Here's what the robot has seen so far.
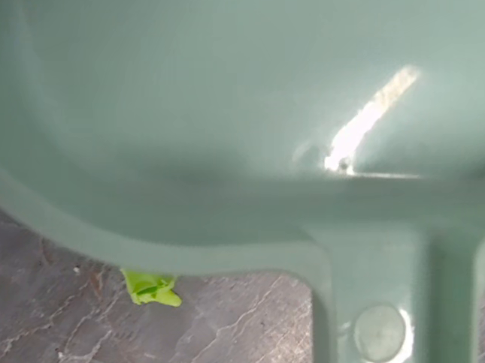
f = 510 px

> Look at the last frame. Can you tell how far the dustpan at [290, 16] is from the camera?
The range from the camera to the dustpan at [290, 16] is 102 mm.
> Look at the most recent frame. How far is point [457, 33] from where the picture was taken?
Point [457, 33] appears at a camera distance of 105 mm.
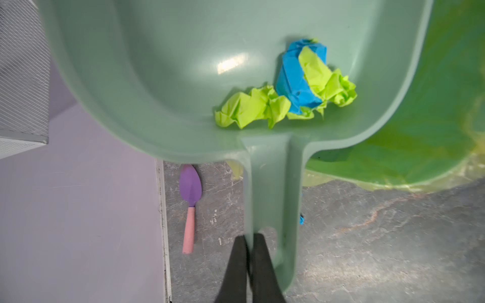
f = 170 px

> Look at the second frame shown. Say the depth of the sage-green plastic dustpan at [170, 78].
The distance from the camera to the sage-green plastic dustpan at [170, 78] is 86 mm.
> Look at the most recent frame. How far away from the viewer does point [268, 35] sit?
The z-distance from the camera to point [268, 35] is 92 mm.
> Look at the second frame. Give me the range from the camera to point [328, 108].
Seen from the camera, point [328, 108] lies at a depth of 110 mm.
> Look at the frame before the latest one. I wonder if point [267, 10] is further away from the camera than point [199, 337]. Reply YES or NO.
NO
